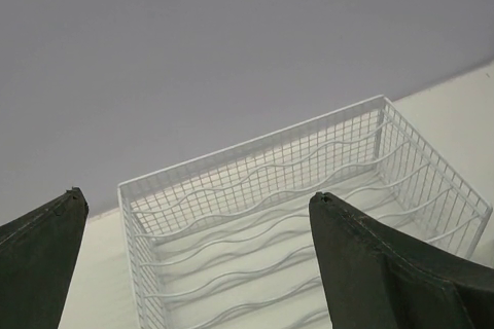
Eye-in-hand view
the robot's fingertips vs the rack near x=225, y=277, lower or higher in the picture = higher
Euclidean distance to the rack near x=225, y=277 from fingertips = 43.5 cm
